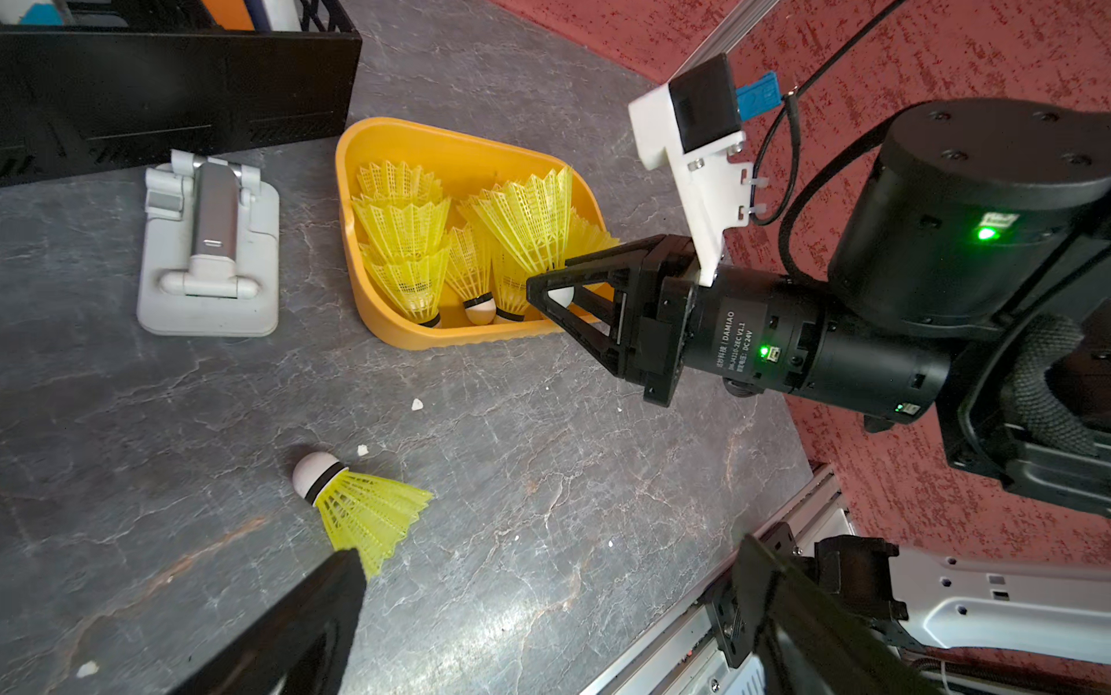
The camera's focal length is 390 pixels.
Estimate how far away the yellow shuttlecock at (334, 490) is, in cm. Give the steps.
Physical span ~ 7.6 cm
Edge pixels: (297, 464), (403, 538)
Apparent span = sqrt((403 - 297)**2 + (538 - 464)**2) = 129 px
Distance = focal length * physical span / apparent span = 390 * 7.6 / 129 = 23.0 cm
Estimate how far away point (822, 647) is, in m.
0.067
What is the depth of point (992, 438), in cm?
15.9
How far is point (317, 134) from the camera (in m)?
0.318
